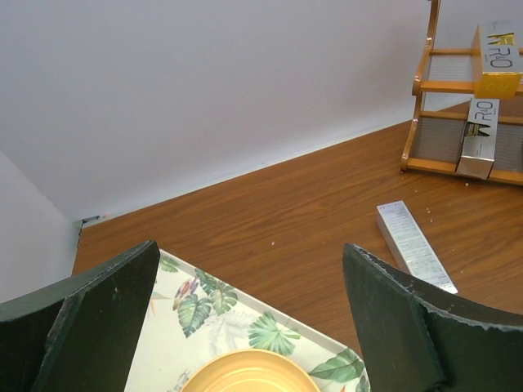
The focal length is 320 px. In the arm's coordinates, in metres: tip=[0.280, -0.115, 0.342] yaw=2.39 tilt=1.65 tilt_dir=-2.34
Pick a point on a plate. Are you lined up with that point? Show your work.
Plate: at (251, 369)
Spot straight below the gripper: below the picture
Error right in the picture ~ -0.078 m
Error up in the picture ~ 0.051 m
Picture right, in the arm's axes = (cos(yaw), sin(yaw)) = (cos(2.39), sin(2.39)) = (-0.731, 0.683)
Picture up, in the arm's axes = (-sin(yaw), cos(yaw)) = (-0.683, -0.731)
Move = error right * picture right + error up * picture up = -0.078 * (-0.731, 0.683) + 0.051 * (-0.683, -0.731) = (0.022, -0.091) m
New position = tip + move = (0.280, -0.115) + (0.022, -0.091) = (0.302, -0.206) m
Length of the move = sqrt(0.022**2 + (-0.091)**2) = 0.094 m
Lined up (within 0.02 m)? 0.094 >= 0.02, so no
